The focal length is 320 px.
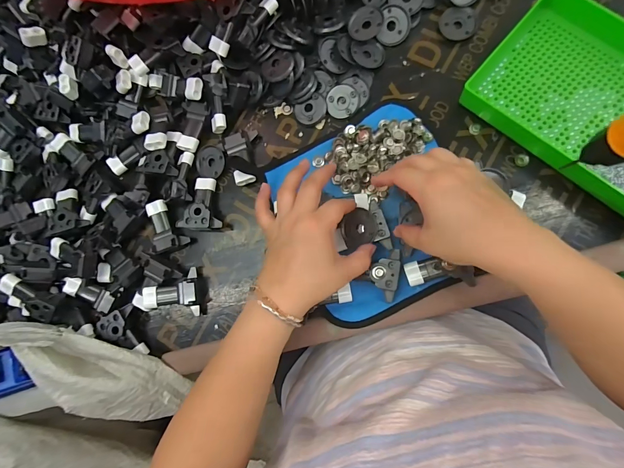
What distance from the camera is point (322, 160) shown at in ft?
1.282

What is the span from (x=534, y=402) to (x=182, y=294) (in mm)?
356

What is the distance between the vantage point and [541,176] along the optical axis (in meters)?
0.355

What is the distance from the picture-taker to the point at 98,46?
39.9 centimetres

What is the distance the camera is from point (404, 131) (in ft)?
1.227

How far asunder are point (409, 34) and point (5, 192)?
57.0 cm

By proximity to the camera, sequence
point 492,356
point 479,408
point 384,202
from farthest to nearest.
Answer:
point 384,202 > point 492,356 > point 479,408

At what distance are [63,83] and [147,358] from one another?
1.130 feet

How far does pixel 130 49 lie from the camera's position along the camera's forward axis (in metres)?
0.406

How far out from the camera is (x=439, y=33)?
390mm

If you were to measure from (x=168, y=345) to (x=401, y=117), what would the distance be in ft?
1.294

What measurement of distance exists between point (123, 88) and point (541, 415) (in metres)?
0.541

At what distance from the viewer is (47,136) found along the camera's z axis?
1.465 ft

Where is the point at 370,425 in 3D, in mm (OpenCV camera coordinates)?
(45, 148, 249)

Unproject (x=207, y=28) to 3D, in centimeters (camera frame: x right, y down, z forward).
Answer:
(-12.7, -25.0, 39.4)

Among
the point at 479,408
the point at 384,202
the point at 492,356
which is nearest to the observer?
the point at 479,408

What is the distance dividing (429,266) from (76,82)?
47.9 cm

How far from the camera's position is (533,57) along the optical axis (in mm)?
360

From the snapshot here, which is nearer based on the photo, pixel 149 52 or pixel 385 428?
pixel 385 428

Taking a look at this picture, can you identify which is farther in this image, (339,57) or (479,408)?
(339,57)

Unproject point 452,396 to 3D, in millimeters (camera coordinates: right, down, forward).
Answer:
(116, 135, 269)

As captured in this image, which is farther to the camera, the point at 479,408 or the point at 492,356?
the point at 492,356

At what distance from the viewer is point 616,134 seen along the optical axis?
224 mm
